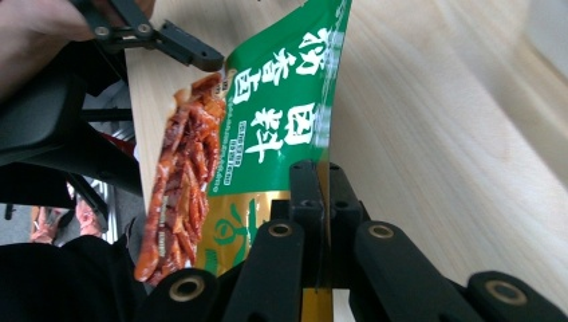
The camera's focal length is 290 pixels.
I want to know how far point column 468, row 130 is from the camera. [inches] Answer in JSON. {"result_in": 6.0}
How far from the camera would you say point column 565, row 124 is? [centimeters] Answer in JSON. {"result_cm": 13.6}
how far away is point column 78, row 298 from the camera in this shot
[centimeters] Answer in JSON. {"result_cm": 29.9}
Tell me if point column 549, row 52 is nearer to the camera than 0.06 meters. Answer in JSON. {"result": false}
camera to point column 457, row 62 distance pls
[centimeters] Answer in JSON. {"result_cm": 16.6}
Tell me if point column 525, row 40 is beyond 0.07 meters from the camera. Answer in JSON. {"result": true}
